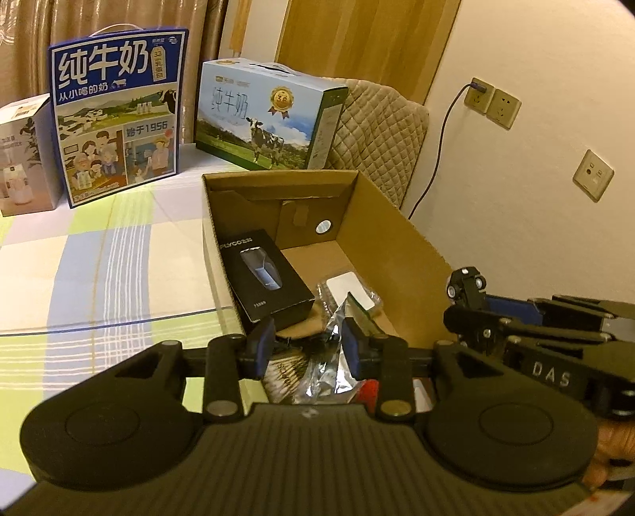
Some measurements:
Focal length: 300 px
### Find the distance between the cardboard box located at (x=397, y=242) and the camera. (Unit: cm)
Approx. 34.6 cm.

### Which of the surface at (x=383, y=73) and the checked tablecloth located at (x=99, y=258) is at the greater distance from the camera?
The surface at (x=383, y=73).

### Distance of the surface at (x=369, y=353) from camera < 20 cm?
Yes.

### Which is further off, the toy car located at (x=468, y=282) or the black shaver box located at (x=266, y=278)?
The black shaver box.

### So which is further, the surface at (x=110, y=110) or the silver foil packet located at (x=326, y=373)?
The surface at (x=110, y=110).

### Is the surface at (x=247, y=14) less than 200 cm from the camera?
Yes.

### Depth ordering question: the surface at (x=312, y=34) in front of the surface at (x=312, y=360) relative to the camera?
No.

